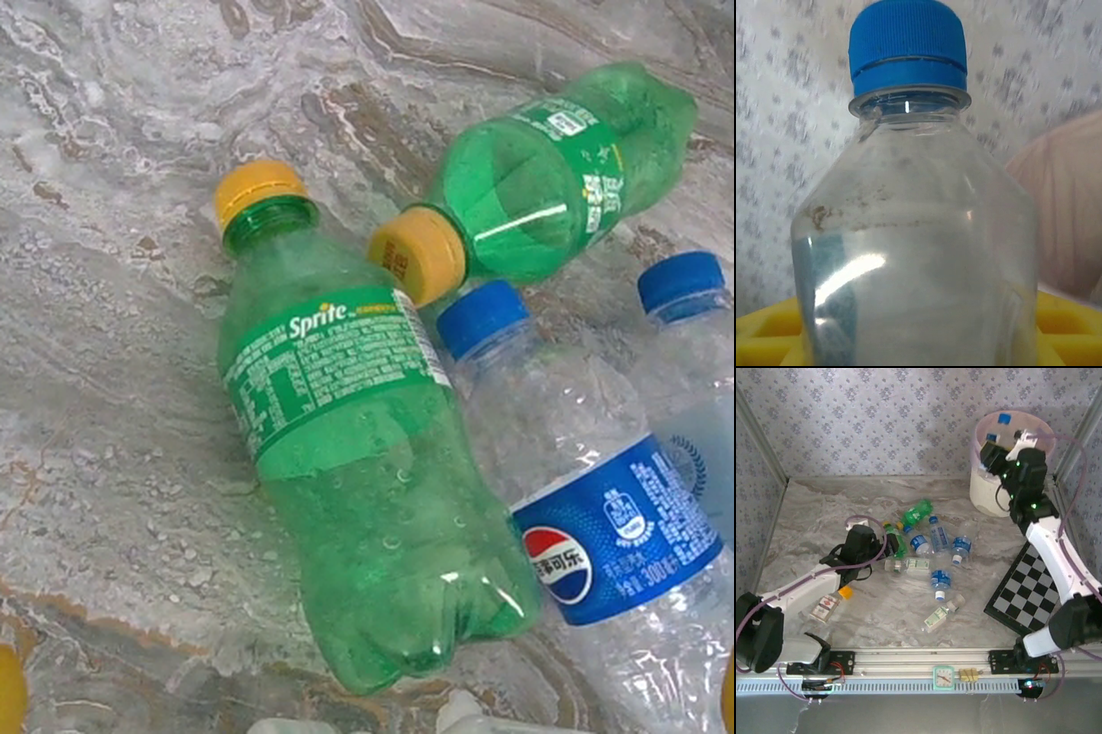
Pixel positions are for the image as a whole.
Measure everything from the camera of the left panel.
Input: how wide would u say the green bottle at (352, 471) is
(in cm)
Output: 5.7
Input: Where along the depth axis is the green bottle at (352, 471), counting from the camera in cm?
Output: 17.5
